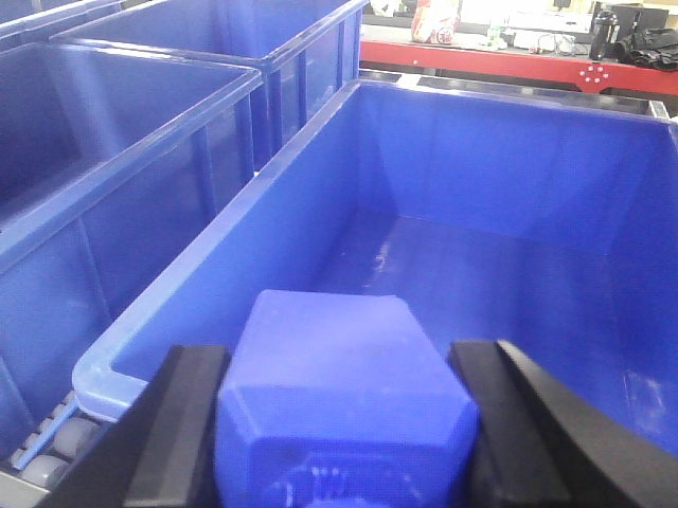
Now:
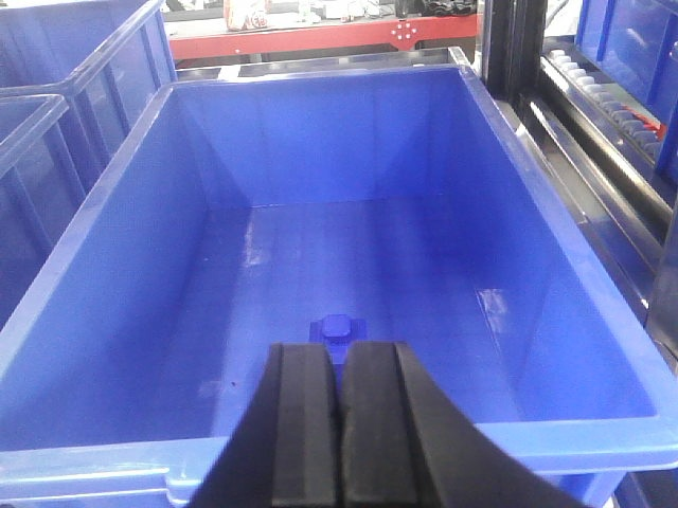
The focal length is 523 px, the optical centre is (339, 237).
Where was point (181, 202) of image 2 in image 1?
[336, 194]
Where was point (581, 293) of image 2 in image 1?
out of view
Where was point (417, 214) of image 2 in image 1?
[573, 269]
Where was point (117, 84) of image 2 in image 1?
[306, 70]
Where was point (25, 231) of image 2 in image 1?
[198, 184]
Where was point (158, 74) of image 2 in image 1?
[342, 69]
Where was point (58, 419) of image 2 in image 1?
hidden
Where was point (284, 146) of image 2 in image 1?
[449, 163]
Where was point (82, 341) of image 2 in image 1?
[224, 298]
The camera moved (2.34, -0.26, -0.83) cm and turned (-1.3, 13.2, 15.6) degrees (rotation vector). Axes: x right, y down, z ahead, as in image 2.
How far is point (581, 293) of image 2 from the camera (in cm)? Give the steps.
In image 1: out of view, so can't triangulate
Depth ≈ 31.2 cm
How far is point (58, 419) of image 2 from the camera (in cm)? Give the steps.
In image 1: hidden, so can't triangulate
Depth ≈ 32.7 cm
